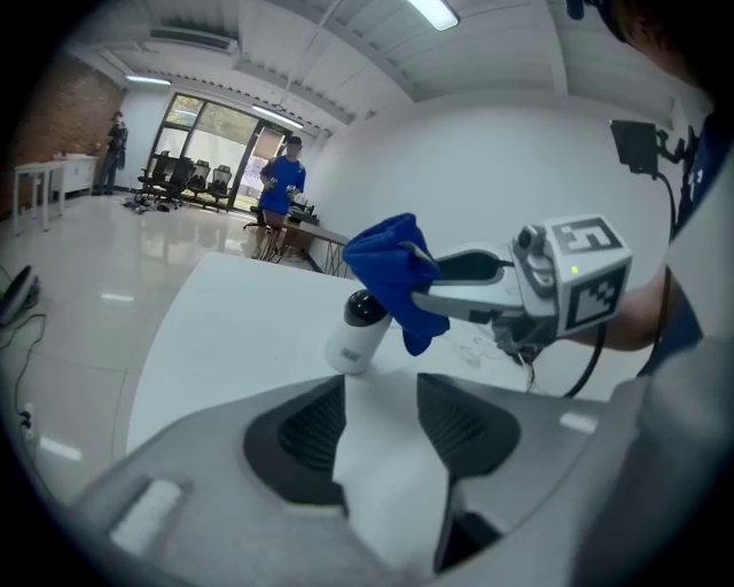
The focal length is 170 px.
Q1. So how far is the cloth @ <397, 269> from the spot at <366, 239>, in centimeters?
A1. about 3.6cm

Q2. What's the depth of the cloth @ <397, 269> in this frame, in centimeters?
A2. about 13.0cm

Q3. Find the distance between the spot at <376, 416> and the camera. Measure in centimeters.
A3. about 17.9cm

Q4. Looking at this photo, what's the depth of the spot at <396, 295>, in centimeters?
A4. about 15.1cm

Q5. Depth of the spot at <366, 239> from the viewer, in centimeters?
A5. about 13.6cm

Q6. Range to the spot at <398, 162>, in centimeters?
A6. about 157.3cm

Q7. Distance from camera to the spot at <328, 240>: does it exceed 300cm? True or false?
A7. false

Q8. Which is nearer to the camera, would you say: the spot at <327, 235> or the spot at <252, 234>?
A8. the spot at <327, 235>

